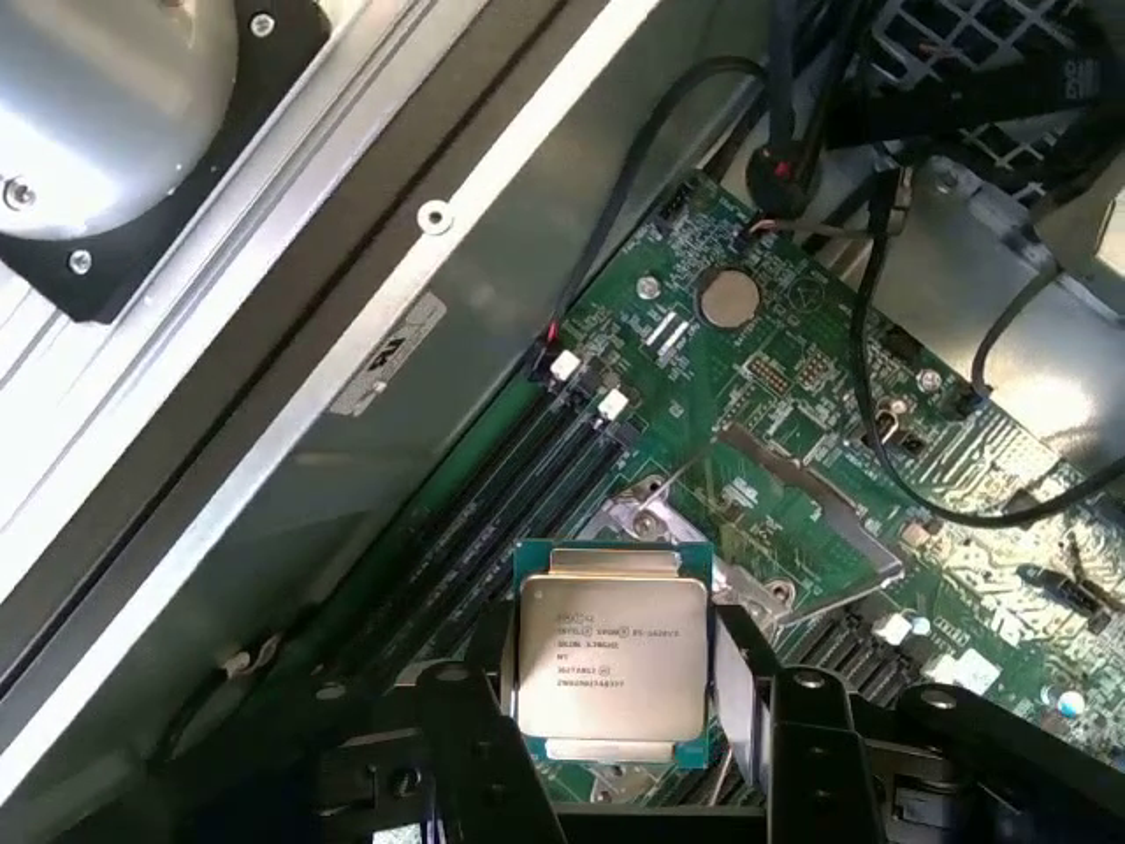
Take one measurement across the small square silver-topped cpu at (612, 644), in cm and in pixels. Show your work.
True span: about 3.8 cm
Edge pixels: (612, 551), (612, 741)
Span in the image = 741 - 551 = 190 px
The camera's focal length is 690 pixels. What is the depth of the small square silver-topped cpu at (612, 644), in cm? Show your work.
Depth = focal length * true span / span in the image = 690 * 3.8 / 190 = 13.8 cm
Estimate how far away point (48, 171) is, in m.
0.25
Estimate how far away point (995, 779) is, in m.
0.09
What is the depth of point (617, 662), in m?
0.14
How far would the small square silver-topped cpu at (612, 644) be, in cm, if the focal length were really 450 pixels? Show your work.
Depth = focal length * true span / span in the image = 450 * 3.8 / 190 = 9.0 cm
